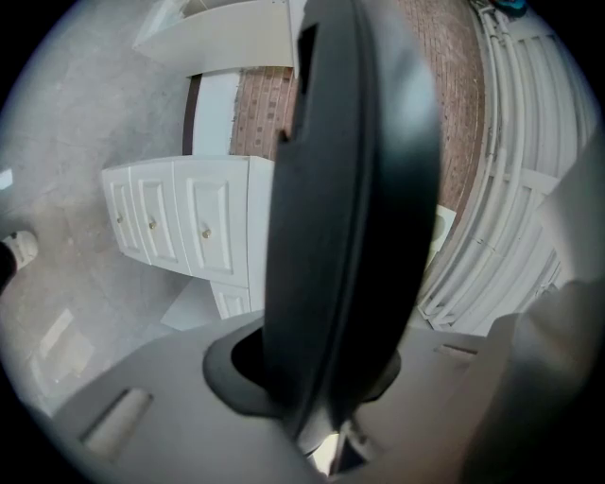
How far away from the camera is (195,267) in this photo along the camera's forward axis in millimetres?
404

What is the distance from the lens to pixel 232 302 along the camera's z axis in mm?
472

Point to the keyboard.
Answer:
[350,189]

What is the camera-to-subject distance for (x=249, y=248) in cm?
37.5

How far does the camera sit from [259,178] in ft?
1.011

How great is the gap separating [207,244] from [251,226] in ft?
0.504

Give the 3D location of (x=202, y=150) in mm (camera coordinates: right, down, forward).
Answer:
(-668, -602, 744)

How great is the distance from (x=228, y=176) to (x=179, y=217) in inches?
8.04

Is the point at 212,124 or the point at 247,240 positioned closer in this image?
the point at 247,240

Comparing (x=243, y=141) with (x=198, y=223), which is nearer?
(x=198, y=223)

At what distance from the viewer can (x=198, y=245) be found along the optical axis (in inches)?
14.52

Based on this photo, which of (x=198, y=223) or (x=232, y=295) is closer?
(x=198, y=223)

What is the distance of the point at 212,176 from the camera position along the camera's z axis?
0.953ft

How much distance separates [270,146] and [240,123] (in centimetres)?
25.6

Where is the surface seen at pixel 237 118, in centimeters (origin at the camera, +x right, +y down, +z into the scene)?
(-41.1, -77.5, 69.3)

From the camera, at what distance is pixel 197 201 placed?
12.37 inches

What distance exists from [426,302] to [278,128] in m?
2.348

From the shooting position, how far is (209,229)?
0.347 m
